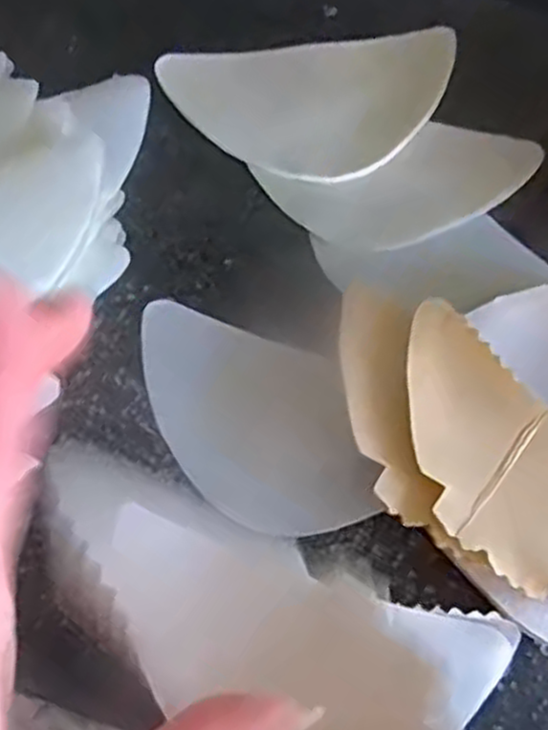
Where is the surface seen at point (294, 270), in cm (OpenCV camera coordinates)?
(0.8, -4.1, 33.4)

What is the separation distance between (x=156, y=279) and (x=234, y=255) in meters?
0.037

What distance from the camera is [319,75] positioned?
0.383m

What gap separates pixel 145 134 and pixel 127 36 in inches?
2.56

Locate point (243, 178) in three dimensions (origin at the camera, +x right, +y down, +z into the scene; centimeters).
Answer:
(-1.5, -8.6, 35.5)

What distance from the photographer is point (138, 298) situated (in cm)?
32.4

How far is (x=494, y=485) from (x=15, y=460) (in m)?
0.216

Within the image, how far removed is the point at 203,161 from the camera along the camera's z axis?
1.171 feet

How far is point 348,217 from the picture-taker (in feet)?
1.137

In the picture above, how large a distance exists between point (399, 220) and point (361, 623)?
20.1 centimetres

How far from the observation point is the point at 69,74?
36.9 cm

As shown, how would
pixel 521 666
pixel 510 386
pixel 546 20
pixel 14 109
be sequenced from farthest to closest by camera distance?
1. pixel 546 20
2. pixel 14 109
3. pixel 510 386
4. pixel 521 666

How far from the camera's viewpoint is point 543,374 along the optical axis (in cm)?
31.6

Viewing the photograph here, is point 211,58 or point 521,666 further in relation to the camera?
point 211,58

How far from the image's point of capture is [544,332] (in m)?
0.325

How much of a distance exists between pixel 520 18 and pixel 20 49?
27.5cm

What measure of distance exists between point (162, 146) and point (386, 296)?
12.9cm

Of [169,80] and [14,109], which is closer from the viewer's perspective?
[14,109]

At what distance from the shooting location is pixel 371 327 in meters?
0.312

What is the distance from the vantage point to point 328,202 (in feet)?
1.149

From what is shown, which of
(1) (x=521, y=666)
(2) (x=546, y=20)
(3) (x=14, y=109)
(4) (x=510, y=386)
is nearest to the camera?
(1) (x=521, y=666)

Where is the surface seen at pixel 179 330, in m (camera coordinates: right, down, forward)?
(-0.041, -0.015, 0.320)

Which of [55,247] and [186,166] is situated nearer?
[55,247]
